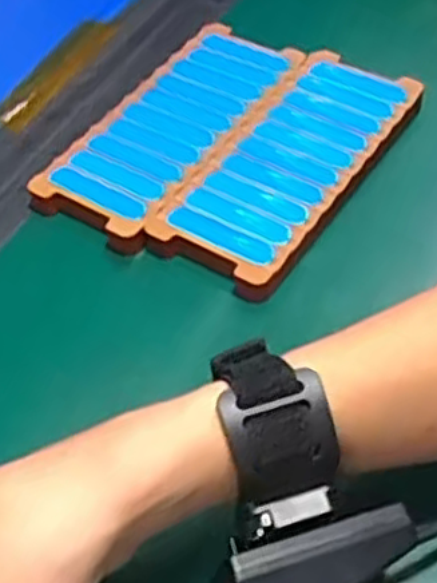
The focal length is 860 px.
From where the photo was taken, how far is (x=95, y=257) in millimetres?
449

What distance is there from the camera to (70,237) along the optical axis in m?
0.456

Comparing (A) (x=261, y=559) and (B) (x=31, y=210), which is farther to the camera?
(B) (x=31, y=210)

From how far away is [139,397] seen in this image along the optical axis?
405mm

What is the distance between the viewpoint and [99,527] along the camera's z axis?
0.271 meters

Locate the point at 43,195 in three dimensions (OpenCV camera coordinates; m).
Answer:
(-0.093, -0.051, 0.460)

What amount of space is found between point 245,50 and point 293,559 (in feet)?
1.077

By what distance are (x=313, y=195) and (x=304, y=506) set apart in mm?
191

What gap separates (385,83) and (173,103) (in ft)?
0.401

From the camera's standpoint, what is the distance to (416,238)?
0.437m

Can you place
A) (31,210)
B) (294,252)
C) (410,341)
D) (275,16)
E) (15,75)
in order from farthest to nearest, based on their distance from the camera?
(15,75)
(275,16)
(31,210)
(294,252)
(410,341)

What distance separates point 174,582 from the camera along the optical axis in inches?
13.23

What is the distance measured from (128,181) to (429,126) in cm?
17.4

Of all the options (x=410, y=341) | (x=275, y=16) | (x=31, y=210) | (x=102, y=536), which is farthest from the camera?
(x=275, y=16)

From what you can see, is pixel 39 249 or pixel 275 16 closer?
pixel 39 249

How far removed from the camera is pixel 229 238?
42.5cm

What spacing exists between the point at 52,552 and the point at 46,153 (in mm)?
283

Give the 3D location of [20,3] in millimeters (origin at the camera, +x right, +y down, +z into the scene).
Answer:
(-155, -226, 671)

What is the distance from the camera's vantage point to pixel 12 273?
44.7cm

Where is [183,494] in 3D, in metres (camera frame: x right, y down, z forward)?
(-0.011, 0.064, 0.278)

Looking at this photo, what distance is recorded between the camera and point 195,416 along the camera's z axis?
282 mm

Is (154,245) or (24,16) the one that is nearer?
(154,245)
